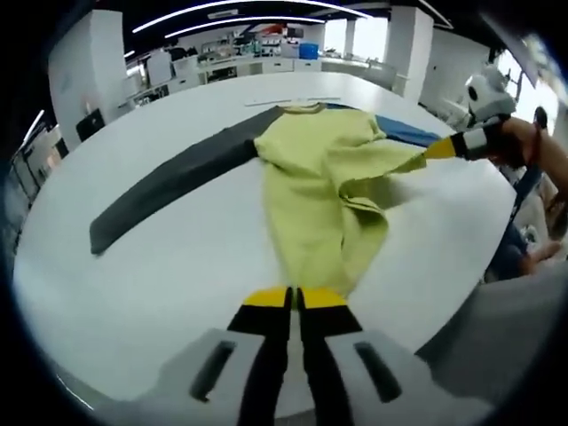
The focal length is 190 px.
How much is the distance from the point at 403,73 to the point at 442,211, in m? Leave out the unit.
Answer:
4.469
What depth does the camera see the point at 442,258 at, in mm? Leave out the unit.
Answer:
163
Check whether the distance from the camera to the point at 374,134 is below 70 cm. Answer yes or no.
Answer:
yes
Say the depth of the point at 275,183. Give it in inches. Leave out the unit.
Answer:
9.2
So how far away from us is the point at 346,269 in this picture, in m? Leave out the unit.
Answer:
0.160
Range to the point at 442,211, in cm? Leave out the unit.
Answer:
21.0
